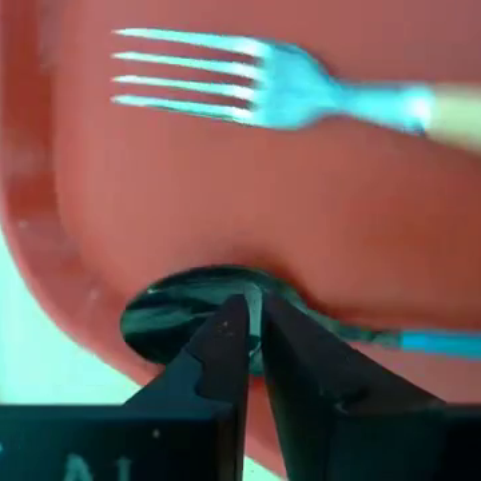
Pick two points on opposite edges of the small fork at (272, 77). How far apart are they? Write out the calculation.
Physical size ≈ 2.4 cm
Edge pixels: (265, 127), (278, 43)
Apparent size = √((278 − 265)² + (127 − 43)²) = 85 px
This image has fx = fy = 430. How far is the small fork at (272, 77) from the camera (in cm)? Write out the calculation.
Depth = focal length × physical size / apparent size = 430 × 2.4 / 85 = 12.1 cm
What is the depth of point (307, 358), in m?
0.072
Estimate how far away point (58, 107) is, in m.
0.186
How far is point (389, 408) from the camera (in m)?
0.056
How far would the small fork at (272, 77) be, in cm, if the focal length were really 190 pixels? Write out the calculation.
Depth = focal length × physical size / apparent size = 190 × 2.4 / 85 = 5.4 cm
